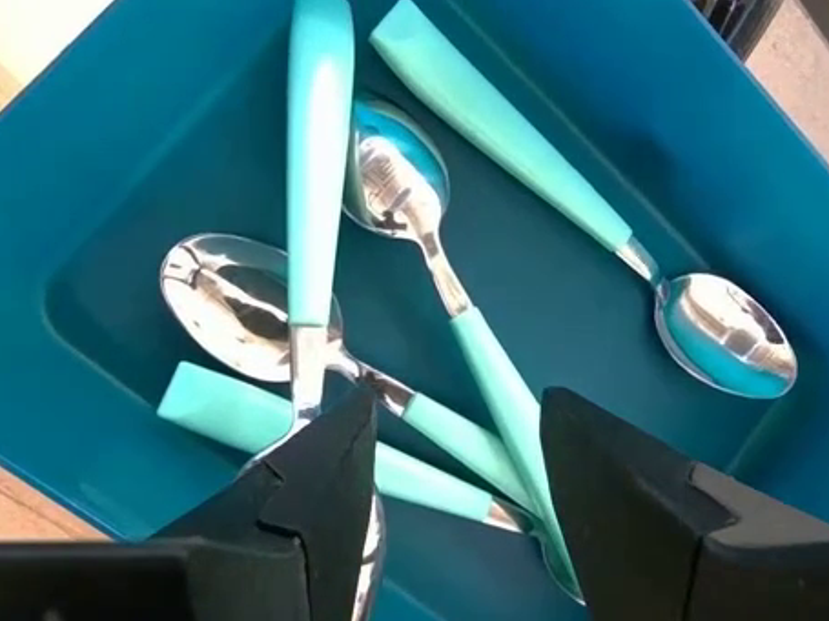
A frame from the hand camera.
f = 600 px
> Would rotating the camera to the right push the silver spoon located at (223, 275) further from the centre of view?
Yes.
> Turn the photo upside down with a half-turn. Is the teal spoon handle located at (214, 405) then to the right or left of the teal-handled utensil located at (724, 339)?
Right.
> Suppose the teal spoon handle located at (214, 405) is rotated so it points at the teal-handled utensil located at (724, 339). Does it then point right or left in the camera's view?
Right.
